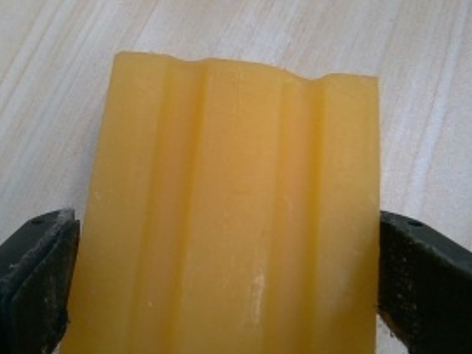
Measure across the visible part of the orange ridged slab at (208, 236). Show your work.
True size: about 6.1 cm
Endpoints: (82, 234), (376, 239)
Apparent size = sqrt((376 - 82)^2 + (239 - 234)^2) = 294 px
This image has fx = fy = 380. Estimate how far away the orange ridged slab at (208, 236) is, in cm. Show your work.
Distance = focal length * true size / apparent size = 380 * 6.1 / 294 = 7.9 cm
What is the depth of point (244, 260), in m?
0.076
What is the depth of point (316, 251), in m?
0.077
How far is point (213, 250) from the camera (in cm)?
7.7
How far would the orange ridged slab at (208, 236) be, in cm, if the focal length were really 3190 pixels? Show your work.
Distance = focal length * true size / apparent size = 3190 * 6.1 / 294 = 66.2 cm
